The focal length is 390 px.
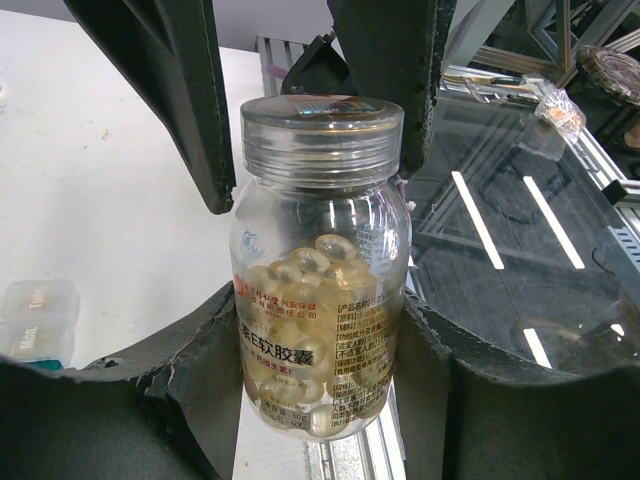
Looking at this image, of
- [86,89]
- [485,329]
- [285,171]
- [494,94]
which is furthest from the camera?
[494,94]

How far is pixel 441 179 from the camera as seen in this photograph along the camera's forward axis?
49.8 cm

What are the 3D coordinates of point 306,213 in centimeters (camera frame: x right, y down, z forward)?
(-0.3, -0.7, 8.8)

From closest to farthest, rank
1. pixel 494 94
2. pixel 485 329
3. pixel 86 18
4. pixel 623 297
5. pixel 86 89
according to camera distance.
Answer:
pixel 86 18
pixel 485 329
pixel 86 89
pixel 623 297
pixel 494 94

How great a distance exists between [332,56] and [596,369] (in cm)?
38.7

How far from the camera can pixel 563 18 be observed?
212.8 centimetres

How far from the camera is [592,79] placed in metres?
1.337

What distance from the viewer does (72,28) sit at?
0.473m

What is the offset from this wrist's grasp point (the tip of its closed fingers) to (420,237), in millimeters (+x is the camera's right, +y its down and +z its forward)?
(109, -25, 279)

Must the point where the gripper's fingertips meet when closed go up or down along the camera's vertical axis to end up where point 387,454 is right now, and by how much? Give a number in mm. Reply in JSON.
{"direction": "down", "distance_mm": 138}

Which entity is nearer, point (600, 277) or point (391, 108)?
point (391, 108)

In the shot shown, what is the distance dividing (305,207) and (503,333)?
35.9cm

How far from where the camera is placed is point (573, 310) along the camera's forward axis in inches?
16.69

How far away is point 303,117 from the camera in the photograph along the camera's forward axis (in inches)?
3.18

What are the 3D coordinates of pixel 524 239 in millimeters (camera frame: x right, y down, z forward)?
(247, -6, 472)

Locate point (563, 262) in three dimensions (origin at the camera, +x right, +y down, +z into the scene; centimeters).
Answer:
(29.1, 2.2, 46.6)

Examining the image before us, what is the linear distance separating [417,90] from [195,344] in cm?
9.0

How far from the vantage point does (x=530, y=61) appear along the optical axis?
218.1 cm

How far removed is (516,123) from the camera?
63.7 cm

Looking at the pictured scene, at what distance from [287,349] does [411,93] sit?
80mm

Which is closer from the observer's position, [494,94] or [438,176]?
[438,176]

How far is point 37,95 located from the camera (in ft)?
1.302

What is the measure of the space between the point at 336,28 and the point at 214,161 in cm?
7.9

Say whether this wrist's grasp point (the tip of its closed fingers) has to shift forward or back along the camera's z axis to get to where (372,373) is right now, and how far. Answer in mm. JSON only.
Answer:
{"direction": "back", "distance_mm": 36}

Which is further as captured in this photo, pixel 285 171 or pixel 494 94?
pixel 494 94

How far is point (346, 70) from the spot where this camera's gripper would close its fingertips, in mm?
207
